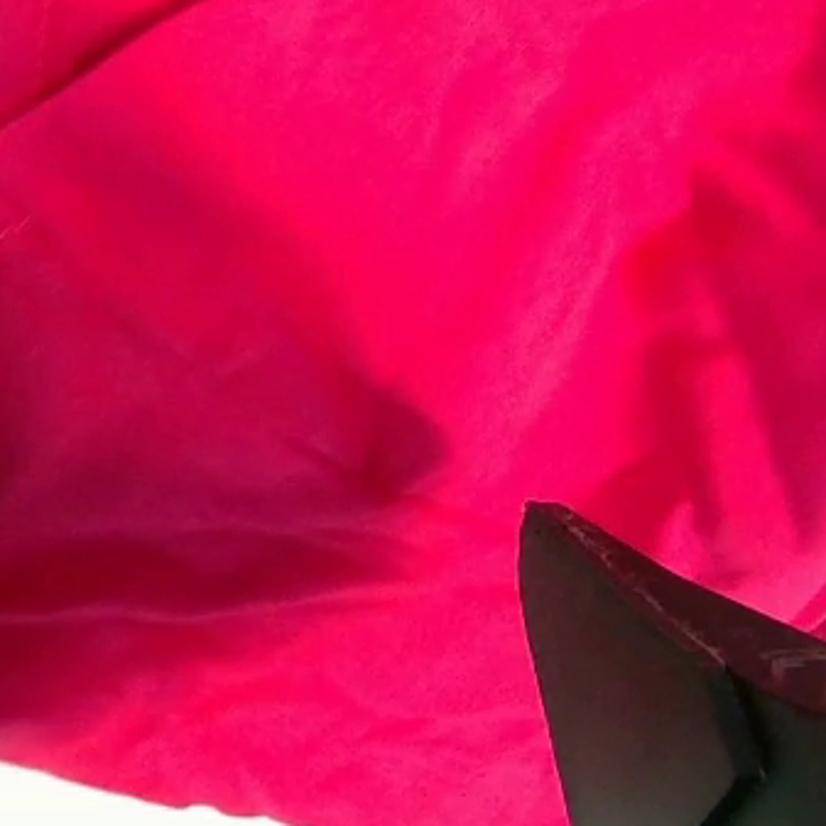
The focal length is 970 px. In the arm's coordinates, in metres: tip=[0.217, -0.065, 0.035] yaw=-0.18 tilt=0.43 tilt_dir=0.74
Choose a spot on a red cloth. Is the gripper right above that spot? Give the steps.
Red cloth: pixel (447, 283)
Spot straight below the gripper: (225, 469)
Gap right in the picture: about 0.039 m
Gap up in the picture: about 0.028 m
Picture right, in the arm's axes = (cos(yaw), sin(yaw)) = (cos(-0.18), sin(-0.18)) = (0.984, -0.179)
Picture up, in the arm's axes = (-sin(yaw), cos(yaw)) = (0.179, 0.984)
Move = gap right * picture right + gap up * picture up = 0.039 * (0.984, -0.179) + 0.028 * (0.179, 0.984) = (0.043, 0.021) m
Goal = tip + move = (0.217, -0.065) + (0.043, 0.021) = (0.260, -0.044) m
Distance to move = sqrt(0.043^2 + 0.021^2) = 0.048 m
Lined up (within 0.02 m)? 0.048 >= 0.02, so no
